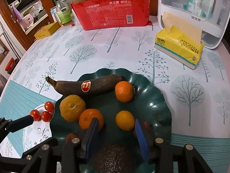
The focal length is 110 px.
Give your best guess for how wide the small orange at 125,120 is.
About 31 millimetres, judging by the image.
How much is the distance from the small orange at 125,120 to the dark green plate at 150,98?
Close to 68 millimetres.
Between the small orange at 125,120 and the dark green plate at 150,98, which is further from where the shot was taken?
The more distant is the dark green plate.
